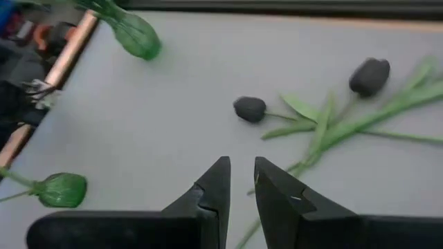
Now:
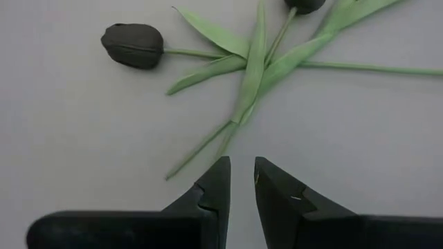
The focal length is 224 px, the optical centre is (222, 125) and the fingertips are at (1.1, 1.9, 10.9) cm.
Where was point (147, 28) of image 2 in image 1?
[258, 99]
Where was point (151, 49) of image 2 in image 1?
[258, 110]
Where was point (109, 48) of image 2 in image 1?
[236, 107]
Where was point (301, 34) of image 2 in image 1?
[365, 111]
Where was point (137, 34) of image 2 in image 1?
[252, 102]
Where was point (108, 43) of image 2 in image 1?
[236, 104]
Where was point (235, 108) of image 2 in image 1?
[305, 155]
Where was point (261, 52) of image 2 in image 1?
[327, 117]
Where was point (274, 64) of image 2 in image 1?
[335, 127]
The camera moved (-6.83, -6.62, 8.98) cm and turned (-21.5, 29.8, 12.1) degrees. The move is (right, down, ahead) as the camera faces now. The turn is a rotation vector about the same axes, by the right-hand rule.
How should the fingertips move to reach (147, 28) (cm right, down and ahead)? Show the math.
Same point in image 1: (258, 99)
Lens distortion: small
With the camera's turn undone = (258, 99) rotated by (21.5, -29.8, -12.1) degrees = (115, 4)
Shift in x = 115 - 147 = -32 px
Pixels from centre = 115 - 222 = -107 px
Depth = (focal length * move right - pixels from centre * move ahead) / shift = (224 * (-6.83) - (-107) * 8.98) / (-32) = (-1529.92 - (-960.86)) / (-32) = -569.06 / (-32) = 17.8 cm
Right of the camera = (x - centre x) * depth / focal length = (147 - 222) * 17.8 / 224 = -6.0 cm
Down from the camera = (y - centre y) * depth / focal length = (28 - 125) * 17.8 / 224 = -7.7 cm
Offset = (right, down, depth) - fingertips = (-6.0, -7.7, 17.8) - (1.1, 1.9, 10.9) = (-7.1, -9.6, 6.9) cm
Would closing now pinch that exact spot? no
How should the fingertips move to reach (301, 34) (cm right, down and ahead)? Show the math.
Same point in image 1: (365, 111)
Lens distortion: small
With the camera's turn undone = (365, 111) rotated by (21.5, -29.8, -12.1) degrees = (225, 12)
Shift in x = 225 - 301 = -76 px
Pixels from centre = 225 - 222 = 3 px
Depth = (focal length * move right - pixels from centre * move ahead) / shift = (224 * (-6.83) - 3 * 8.98) / (-76) = (-1529.92 - 26.94) / (-76) = -1556.86 / (-76) = 20.5 cm
Right of the camera = (x - centre x) * depth / focal length = (301 - 222) * 20.5 / 224 = 7.2 cm
Down from the camera = (y - centre y) * depth / focal length = (34 - 125) * 20.5 / 224 = -8.3 cm
Offset = (right, down, depth) - fingertips = (7.2, -8.3, 20.5) - (1.1, 1.9, 10.9) = (6.1, -10.2, 9.6) cm
Would closing now pinch that exact spot? no
